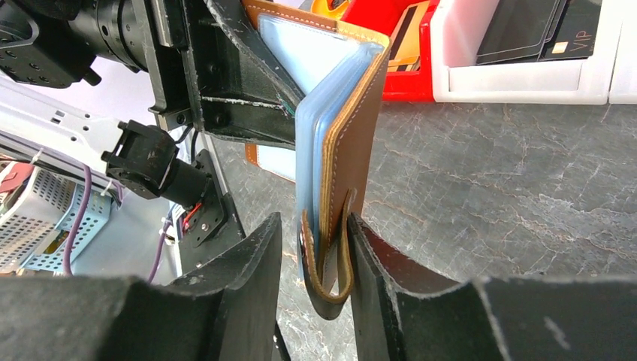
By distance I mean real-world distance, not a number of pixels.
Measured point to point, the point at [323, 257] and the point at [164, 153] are 38.2 centimeters apart.
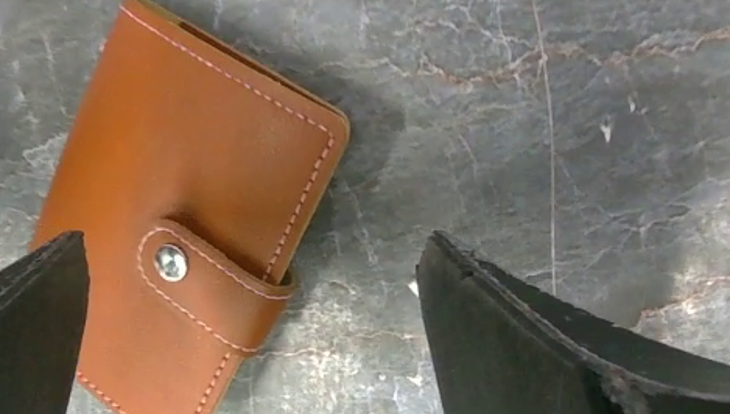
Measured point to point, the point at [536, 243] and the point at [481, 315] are 5.4 centimeters apart.
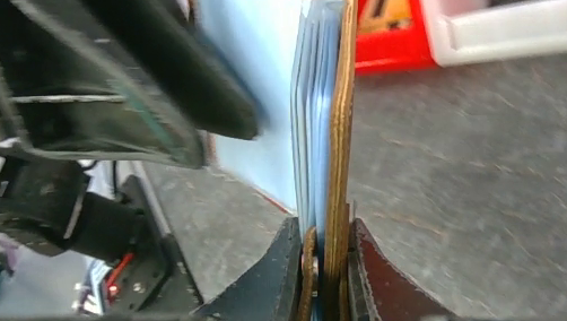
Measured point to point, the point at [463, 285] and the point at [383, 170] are 10.6 centimeters apart.
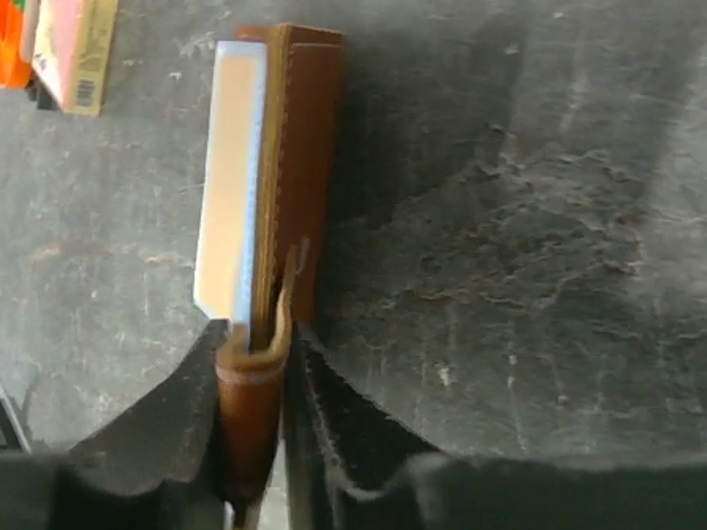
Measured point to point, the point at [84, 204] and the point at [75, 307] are 6.4 centimeters apart.
